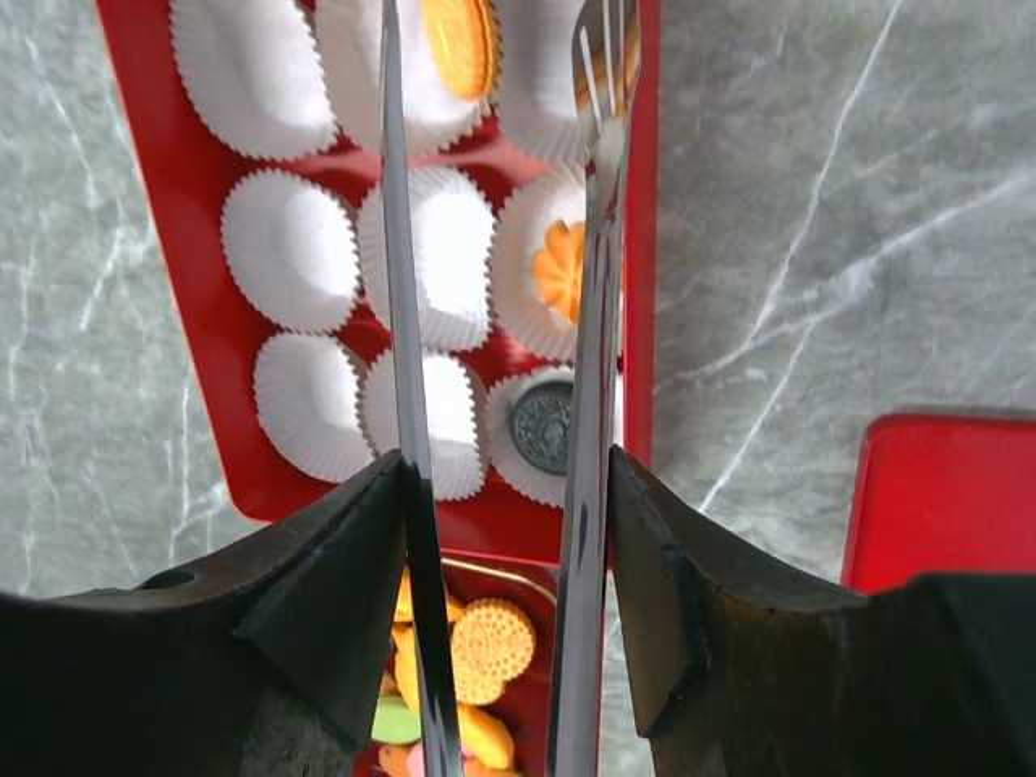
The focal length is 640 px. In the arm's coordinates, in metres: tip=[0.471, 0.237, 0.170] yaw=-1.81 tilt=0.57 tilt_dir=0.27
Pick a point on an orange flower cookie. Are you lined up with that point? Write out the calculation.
Orange flower cookie: at (462, 49)
Going straight down, the gripper lands at: (624, 305)
Error right in the picture ≈ -0.059 m
Error up in the picture ≈ 0.100 m
Picture right, in the arm's axes = (cos(yaw), sin(yaw)) = (cos(-1.81), sin(-1.81)) = (-0.237, -0.972)
Picture up, in the arm's axes = (-sin(yaw), cos(yaw)) = (0.972, -0.237)
Move = error right × picture right + error up × picture up = -0.059 × (-0.237, -0.972) + 0.100 × (0.972, -0.237) = (0.111, 0.034) m
New position = tip + move = (0.471, 0.237) + (0.111, 0.034) = (0.582, 0.271) m
Distance to move = √(0.111² + 0.034²) = 0.116 m
Lined up (within 0.02 m)? 0.116 ≥ 0.02, so no
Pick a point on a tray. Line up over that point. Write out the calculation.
Tray: at (188, 169)
Going straight down, the gripper lands at: (624, 305)
Error right in the picture ≈ -0.183 m
Error up in the picture ≈ 0.057 m
Picture right, in the arm's axes = (cos(yaw), sin(yaw)) = (cos(-1.81), sin(-1.81)) = (-0.237, -0.972)
Picture up, in the arm's axes = (-sin(yaw), cos(yaw)) = (0.972, -0.237)
Move = error right × picture right + error up × picture up = -0.183 × (-0.237, -0.972) + 0.057 × (0.972, -0.237) = (0.099, 0.164) m
New position = tip + move = (0.471, 0.237) + (0.099, 0.164) = (0.570, 0.401) m
Distance to move = √(0.099² + 0.164²) = 0.192 m
Lined up before moving (within 0.02 m)? 0.192 ≥ 0.02, so no
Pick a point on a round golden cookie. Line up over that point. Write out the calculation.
Round golden cookie: at (494, 635)
Going straight down, the gripper lands at: (624, 305)
Error right in the picture ≈ -0.061 m
Error up in the picture ≈ -0.192 m
Picture right, in the arm's axes = (cos(yaw), sin(yaw)) = (cos(-1.81), sin(-1.81)) = (-0.237, -0.972)
Picture up, in the arm's axes = (-sin(yaw), cos(yaw)) = (0.972, -0.237)
Move = error right × picture right + error up × picture up = -0.061 × (-0.237, -0.972) + (-0.192) × (0.972, -0.237) = (-0.172, 0.105) m
New position = tip + move = (0.471, 0.237) + (-0.172, 0.105) = (0.299, 0.342) m
Distance to move = √((-0.172)² + 0.105²) = 0.202 m
Lined up before moving (within 0.02 m)? 0.202 ≥ 0.02, so no
